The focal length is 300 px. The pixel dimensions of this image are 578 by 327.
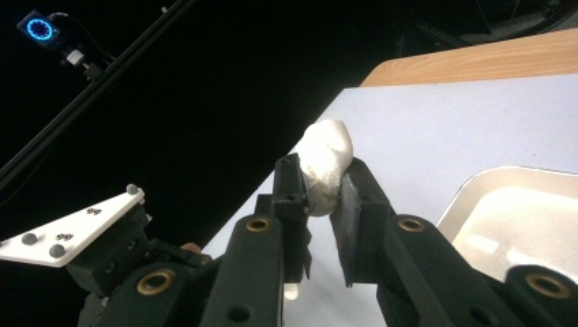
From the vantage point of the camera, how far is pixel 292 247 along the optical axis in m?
0.081

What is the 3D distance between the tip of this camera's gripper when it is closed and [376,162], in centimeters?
26.6

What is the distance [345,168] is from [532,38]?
1.325 ft

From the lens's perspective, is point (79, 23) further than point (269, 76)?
No

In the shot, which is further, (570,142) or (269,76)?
(269,76)

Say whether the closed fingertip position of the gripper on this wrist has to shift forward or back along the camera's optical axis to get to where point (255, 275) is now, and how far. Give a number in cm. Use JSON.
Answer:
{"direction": "back", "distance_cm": 5.7}

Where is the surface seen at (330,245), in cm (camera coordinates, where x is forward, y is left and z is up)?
(31.8, -4.5, -8.9)

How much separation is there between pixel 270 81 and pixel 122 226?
1001 millimetres

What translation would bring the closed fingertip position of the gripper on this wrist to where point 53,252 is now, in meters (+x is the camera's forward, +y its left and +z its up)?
(0.037, 0.128, -0.039)

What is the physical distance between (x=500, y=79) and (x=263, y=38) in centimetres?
90.6

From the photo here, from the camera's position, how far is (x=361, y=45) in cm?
127.1

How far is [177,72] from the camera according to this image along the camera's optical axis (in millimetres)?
993

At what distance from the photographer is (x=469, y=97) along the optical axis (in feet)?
1.082

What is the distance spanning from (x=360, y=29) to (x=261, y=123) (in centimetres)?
59.3

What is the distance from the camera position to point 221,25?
1014 millimetres

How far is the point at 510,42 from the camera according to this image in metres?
0.377

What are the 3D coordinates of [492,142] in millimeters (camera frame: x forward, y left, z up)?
(271, -188, 19)

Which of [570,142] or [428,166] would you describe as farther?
[428,166]

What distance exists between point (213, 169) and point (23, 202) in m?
0.579

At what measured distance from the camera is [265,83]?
1.119 metres

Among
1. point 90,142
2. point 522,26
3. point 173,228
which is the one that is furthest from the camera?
point 522,26

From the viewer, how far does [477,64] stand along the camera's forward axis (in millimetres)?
389

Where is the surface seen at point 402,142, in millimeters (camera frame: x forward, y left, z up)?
(354, -137, 25)

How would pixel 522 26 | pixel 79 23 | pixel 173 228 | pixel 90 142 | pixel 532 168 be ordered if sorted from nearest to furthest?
pixel 532 168 → pixel 79 23 → pixel 90 142 → pixel 173 228 → pixel 522 26

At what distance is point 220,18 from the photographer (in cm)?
100.6

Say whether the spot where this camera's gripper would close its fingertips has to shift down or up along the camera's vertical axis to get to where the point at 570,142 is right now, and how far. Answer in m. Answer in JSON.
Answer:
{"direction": "up", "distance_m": 0.023}

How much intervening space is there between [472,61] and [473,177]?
0.244 m
